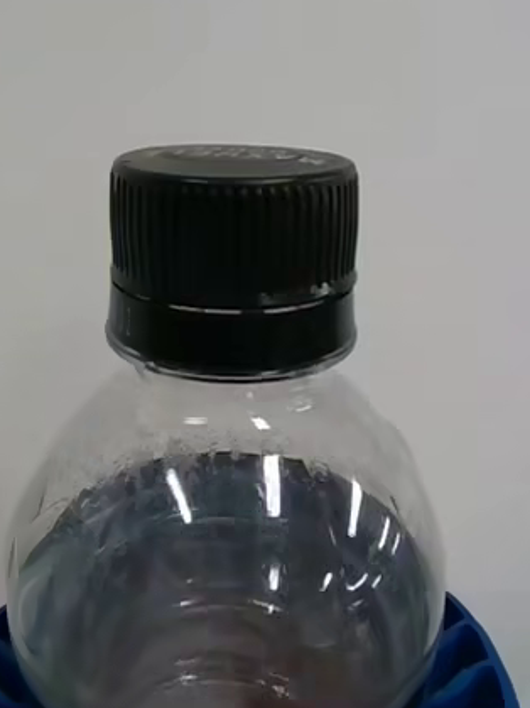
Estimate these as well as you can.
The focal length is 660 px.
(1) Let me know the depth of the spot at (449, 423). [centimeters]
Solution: Close to 27.1 centimeters.
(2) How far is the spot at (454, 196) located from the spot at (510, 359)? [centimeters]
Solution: approx 7.0 centimeters
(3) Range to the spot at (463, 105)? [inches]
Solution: It's 9.8 inches away.
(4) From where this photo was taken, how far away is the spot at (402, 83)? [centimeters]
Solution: Around 24.3 centimeters.
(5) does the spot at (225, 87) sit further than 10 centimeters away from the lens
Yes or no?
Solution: Yes
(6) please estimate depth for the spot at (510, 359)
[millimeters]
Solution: Looks like 274 millimeters.
